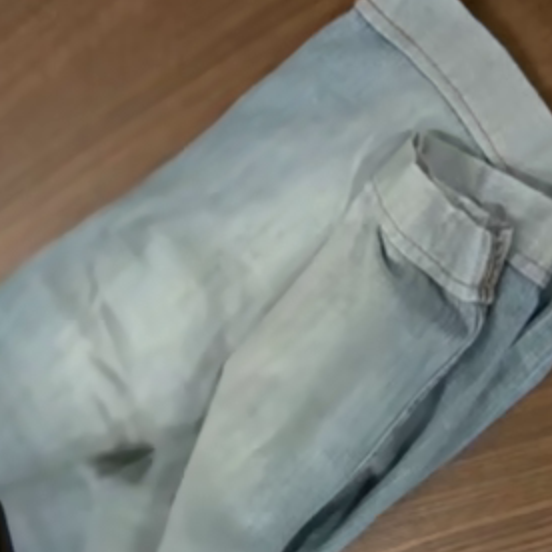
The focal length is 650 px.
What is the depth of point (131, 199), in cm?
35.9
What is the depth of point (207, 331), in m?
0.342
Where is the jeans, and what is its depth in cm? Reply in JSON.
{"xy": [227, 369], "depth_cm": 32.6}
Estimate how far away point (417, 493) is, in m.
0.321
